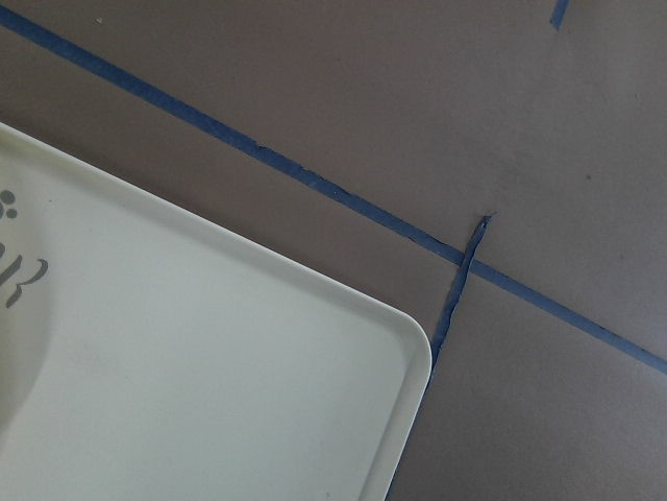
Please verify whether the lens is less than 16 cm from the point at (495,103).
no
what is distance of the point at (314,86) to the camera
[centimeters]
31.4 cm
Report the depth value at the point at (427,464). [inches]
13.0 in
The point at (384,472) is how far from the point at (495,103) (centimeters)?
27.2 cm
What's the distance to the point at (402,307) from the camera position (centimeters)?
32.9 cm
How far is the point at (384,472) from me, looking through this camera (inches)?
12.4 in
